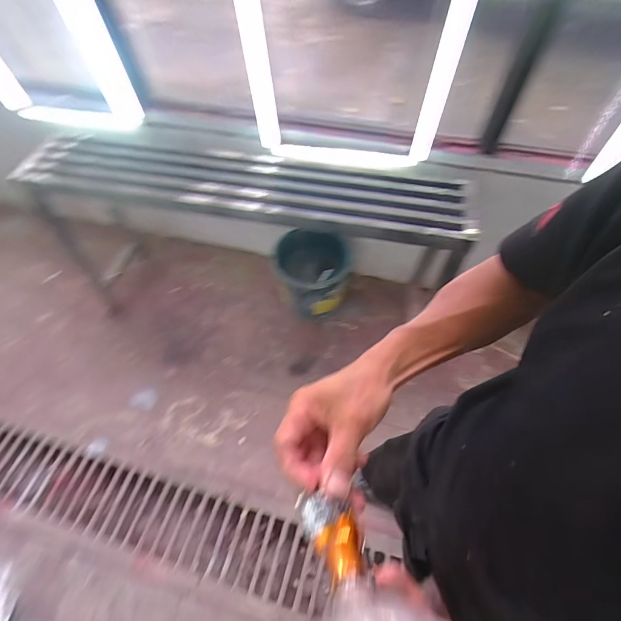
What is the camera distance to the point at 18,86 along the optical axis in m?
1.50

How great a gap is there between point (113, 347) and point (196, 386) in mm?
457

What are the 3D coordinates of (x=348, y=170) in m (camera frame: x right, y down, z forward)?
(0.125, -0.460, 1.196)

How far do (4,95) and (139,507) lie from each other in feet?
5.74

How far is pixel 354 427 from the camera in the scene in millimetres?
301

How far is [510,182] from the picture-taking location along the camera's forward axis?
3.752 ft

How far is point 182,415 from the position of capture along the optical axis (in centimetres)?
143.1

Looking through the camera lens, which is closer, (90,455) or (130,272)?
(90,455)

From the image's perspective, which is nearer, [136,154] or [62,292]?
[136,154]

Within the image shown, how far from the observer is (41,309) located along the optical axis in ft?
5.73

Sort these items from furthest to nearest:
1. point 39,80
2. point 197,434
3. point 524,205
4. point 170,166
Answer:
point 39,80, point 197,434, point 170,166, point 524,205

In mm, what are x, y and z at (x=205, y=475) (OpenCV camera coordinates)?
(-385, 604, 1328)

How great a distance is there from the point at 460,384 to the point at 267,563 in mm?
967

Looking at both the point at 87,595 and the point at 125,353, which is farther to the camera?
the point at 125,353

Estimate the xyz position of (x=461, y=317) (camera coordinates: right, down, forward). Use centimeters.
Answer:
(16.2, 0.7, 39.0)

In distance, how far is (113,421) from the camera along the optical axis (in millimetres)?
1475

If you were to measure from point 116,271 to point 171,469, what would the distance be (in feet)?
3.37

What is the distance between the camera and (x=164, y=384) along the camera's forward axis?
1.51 metres

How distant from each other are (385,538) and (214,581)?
569mm

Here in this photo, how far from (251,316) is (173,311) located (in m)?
0.38

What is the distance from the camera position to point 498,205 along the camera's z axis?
111.1 cm

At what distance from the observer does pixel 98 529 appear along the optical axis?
1.27m

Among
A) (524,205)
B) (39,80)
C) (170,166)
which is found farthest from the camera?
(39,80)
